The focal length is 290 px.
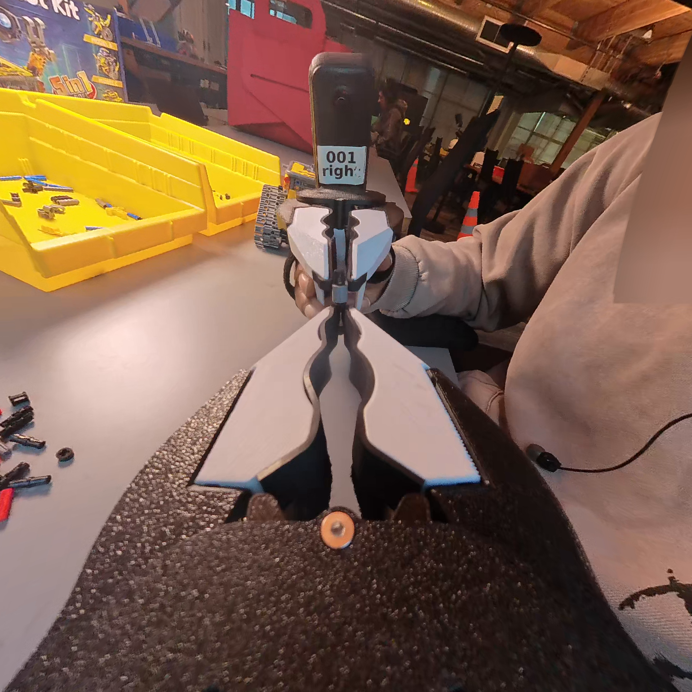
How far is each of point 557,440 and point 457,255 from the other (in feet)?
0.79

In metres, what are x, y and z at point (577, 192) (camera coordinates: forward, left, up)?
(0.291, -0.232, 0.154)

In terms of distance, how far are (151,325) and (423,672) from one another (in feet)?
1.04

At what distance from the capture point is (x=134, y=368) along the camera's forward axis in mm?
237

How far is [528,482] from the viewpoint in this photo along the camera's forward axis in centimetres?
6.4

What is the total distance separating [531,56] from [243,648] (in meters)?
7.43

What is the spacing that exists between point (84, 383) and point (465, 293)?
392 millimetres

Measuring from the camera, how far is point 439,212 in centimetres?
355.2

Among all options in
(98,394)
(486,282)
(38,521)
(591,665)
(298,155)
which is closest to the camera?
(591,665)

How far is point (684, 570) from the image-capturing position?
133 mm

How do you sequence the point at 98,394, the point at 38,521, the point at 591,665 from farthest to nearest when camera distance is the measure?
the point at 98,394
the point at 38,521
the point at 591,665

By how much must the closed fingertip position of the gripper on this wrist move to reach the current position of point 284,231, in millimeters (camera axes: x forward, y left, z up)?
(309, 98, 168)

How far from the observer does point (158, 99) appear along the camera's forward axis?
2.489ft

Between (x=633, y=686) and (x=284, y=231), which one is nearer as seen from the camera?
(x=633, y=686)

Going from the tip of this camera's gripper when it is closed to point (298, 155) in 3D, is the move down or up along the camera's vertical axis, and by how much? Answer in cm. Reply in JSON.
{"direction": "up", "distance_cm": 57.2}

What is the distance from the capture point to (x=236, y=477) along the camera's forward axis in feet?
0.21

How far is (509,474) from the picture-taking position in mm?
66

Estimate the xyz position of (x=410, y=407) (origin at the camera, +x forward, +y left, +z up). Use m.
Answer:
(0.083, -0.018, -0.018)

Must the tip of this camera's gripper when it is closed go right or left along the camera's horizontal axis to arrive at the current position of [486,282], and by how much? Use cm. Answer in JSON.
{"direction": "right", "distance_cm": 17.7}

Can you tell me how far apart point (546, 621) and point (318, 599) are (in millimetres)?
33

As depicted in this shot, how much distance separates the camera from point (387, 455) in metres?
0.07

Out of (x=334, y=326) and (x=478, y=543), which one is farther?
(x=334, y=326)

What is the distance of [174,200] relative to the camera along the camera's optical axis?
15.38 inches

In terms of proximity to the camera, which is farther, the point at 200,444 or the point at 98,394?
the point at 98,394

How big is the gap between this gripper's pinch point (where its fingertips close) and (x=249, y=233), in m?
0.42

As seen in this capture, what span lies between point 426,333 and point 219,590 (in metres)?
0.36

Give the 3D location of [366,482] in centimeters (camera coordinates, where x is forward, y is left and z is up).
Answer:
(7.7, -0.5, -3.6)
